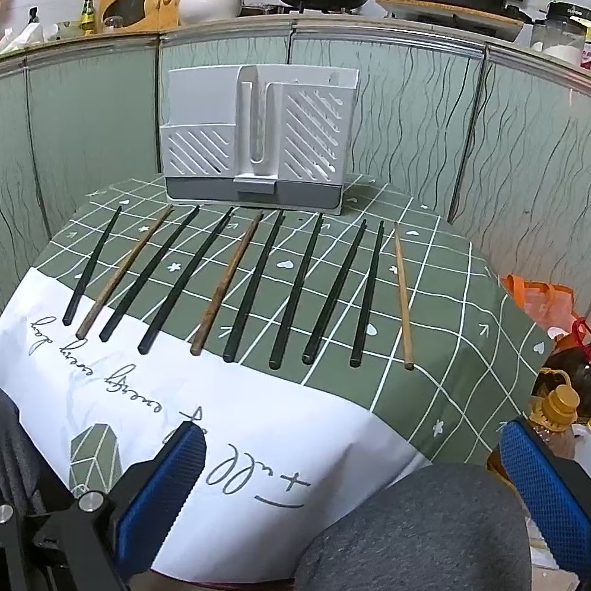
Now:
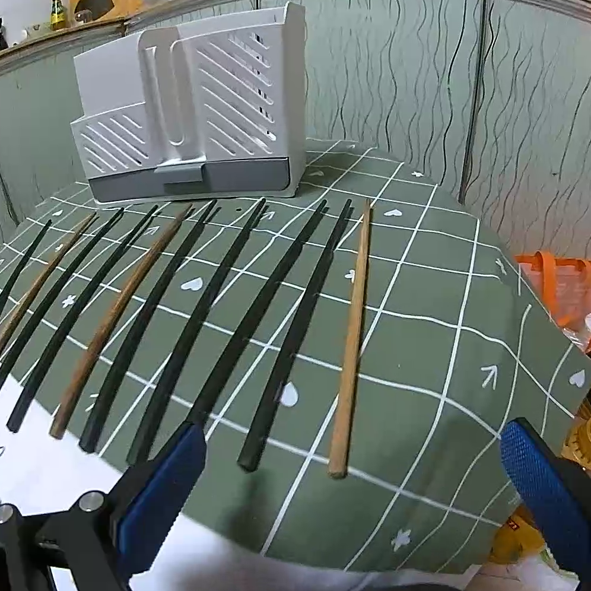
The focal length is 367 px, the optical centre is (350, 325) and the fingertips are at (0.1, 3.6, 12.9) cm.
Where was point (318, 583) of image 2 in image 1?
[393, 448]
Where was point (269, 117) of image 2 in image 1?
[333, 154]
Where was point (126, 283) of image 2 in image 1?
[230, 259]
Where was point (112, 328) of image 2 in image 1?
[227, 287]
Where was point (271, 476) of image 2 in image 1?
[370, 369]
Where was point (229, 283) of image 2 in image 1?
[313, 266]
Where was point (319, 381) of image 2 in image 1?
[387, 325]
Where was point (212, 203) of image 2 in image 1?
[278, 212]
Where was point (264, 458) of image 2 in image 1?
[363, 360]
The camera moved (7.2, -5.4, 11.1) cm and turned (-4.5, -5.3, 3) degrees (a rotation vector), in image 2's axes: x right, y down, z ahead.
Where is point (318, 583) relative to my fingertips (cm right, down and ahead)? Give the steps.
Same point in image 1: (393, 448)
Lens distortion: too large to triangulate
Estimated depth ~ 13.6 cm
Right of the camera ~ -1.5 cm
Down from the camera ~ 11.7 cm
From the fingertips = (right, down, depth) - fingertips = (-1.5, 11.7, 13.6) - (0.1, 3.6, 12.9) = (-1.6, 8.1, 0.7) cm
Between the fingers? no
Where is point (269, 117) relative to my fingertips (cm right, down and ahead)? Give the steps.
Same point in image 1: (333, 154)
Lens distortion: too large to triangulate
Estimated depth ~ 26.5 cm
Right of the camera ~ -6.8 cm
Down from the camera ~ -17.4 cm
From the fingertips = (right, down, depth) - fingertips = (-6.8, -17.4, 26.5) - (0.1, 3.6, 12.9) = (-6.9, -21.0, 13.6) cm
Between the fingers? no
